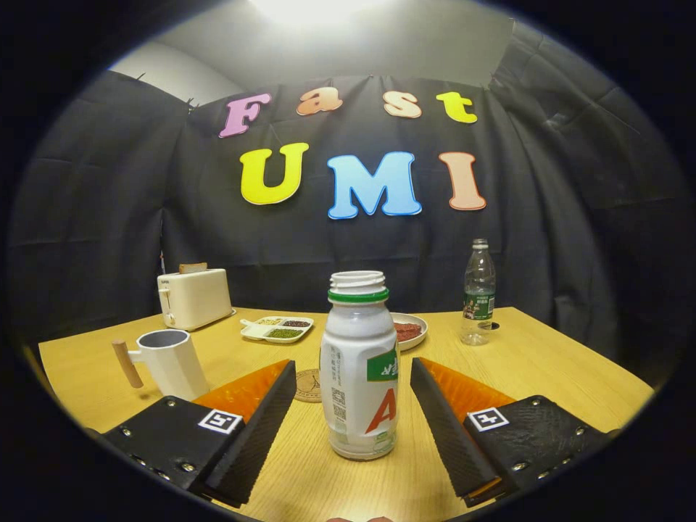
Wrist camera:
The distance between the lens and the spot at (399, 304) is 0.84 m.
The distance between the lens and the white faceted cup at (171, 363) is 0.19 m.
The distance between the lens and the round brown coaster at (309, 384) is 0.28 m.
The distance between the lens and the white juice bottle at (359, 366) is 0.12 m.
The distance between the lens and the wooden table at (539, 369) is 0.24 m.
